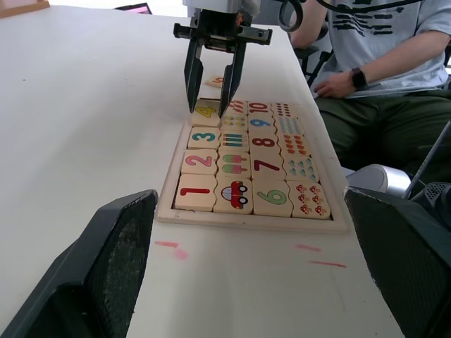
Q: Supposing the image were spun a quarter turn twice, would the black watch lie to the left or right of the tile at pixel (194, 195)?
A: left
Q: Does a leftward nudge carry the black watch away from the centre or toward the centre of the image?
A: toward the centre
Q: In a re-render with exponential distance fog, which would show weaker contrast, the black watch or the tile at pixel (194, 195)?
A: the black watch
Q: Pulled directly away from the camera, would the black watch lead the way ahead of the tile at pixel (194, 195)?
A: yes
